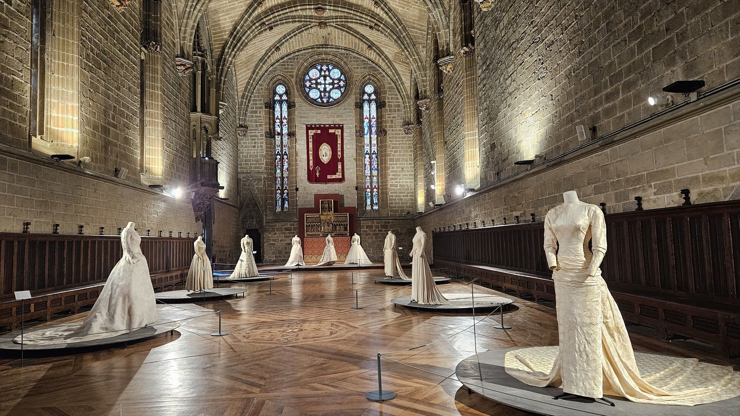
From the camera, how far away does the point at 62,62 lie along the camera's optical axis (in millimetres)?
9742

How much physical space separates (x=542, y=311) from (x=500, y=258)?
412 cm

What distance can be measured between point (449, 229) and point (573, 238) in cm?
1529

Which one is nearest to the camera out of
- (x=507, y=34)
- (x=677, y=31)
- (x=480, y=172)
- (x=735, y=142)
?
(x=735, y=142)

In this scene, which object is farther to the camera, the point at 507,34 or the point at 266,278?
the point at 266,278

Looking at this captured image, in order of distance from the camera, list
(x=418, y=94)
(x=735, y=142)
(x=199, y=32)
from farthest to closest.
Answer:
(x=418, y=94)
(x=199, y=32)
(x=735, y=142)

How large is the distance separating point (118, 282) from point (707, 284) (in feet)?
24.5

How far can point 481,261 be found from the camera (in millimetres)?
13359

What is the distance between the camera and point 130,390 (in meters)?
3.99

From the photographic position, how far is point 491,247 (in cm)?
1247

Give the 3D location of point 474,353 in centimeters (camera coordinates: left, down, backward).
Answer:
(-114, 159, -496)

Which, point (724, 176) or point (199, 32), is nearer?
point (724, 176)

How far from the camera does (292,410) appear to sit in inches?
133

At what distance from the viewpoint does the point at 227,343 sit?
18.8 feet

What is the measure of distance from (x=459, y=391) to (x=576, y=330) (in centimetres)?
107

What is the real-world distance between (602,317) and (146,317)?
5959 millimetres

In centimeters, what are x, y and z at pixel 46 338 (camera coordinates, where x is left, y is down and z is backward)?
(422, 171, -590)

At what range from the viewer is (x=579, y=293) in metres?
3.38

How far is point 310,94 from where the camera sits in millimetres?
27812

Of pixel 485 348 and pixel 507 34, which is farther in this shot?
pixel 507 34

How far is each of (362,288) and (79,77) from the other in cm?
829

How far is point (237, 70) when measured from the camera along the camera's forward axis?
1001 inches

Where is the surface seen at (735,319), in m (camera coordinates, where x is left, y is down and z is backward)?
(-3.46, 1.06, -4.28)
